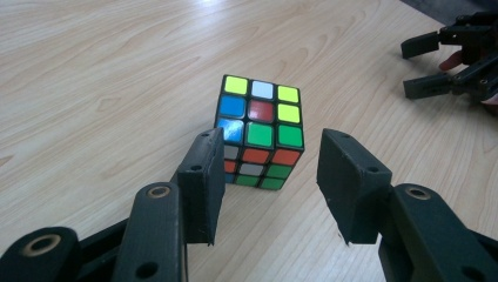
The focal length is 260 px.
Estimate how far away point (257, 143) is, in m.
0.15
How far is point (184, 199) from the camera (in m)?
0.08
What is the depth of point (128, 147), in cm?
19.6
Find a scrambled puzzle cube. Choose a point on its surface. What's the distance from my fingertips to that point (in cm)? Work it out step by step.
Where the fingertips would meet: at (270, 158), depth ≈ 11.4 cm
Scrambled puzzle cube: at (258, 111), depth ≈ 16.3 cm
Ahead = object depth - fingertip depth = 16.3 - 11.4 = 4.9 cm
Right of the fingertips ≈ -0.3 cm
Down from the fingertips ≈ -2.7 cm
Distance = √(ahead² + right² + down²) = √(4.9² + (-0.3)² + (-2.7)²) = 5.6 cm
